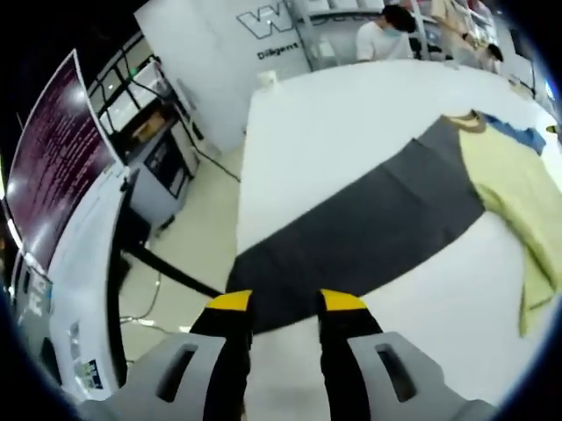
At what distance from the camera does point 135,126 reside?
192.1 cm

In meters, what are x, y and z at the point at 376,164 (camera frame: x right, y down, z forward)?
(0.121, -0.062, 0.224)

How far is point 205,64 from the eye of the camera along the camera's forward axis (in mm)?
1528

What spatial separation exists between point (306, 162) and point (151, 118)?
203.7 centimetres

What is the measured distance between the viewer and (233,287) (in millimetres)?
186

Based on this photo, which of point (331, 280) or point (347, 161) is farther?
point (347, 161)

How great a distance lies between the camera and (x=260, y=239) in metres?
0.214

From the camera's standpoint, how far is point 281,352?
129mm

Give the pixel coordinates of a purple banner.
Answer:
(53, 167)

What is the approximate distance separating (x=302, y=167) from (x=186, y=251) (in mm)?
1481

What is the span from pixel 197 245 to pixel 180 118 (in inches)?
58.16

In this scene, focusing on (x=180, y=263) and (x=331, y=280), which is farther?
(x=180, y=263)

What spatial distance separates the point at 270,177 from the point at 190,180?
7.060 feet

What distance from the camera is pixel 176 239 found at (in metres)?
1.536

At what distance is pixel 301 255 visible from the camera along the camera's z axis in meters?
0.184

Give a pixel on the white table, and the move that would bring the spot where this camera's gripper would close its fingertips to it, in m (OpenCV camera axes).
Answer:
[334,123], offset (0.095, -0.218, 0.198)

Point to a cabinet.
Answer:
(167, 162)

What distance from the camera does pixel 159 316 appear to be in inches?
43.14

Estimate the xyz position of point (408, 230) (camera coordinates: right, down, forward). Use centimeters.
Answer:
(12.3, 1.9, 15.7)
